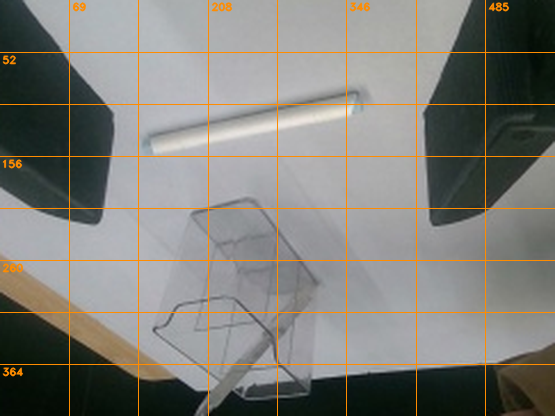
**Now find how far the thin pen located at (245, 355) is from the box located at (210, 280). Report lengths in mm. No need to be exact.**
90 mm.

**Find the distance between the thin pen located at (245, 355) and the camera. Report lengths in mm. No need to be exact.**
388 mm.

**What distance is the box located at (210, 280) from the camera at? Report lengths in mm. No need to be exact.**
332 mm.

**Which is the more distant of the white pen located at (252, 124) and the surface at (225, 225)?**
The surface at (225, 225).

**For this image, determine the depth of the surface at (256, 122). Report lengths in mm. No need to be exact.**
306 mm.

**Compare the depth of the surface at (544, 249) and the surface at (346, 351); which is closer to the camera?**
The surface at (544, 249).

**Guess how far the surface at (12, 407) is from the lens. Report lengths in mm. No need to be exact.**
1460 mm.

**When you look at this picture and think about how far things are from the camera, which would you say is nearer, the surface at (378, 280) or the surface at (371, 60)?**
The surface at (371, 60).

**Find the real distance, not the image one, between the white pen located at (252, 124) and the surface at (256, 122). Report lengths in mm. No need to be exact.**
3 mm.

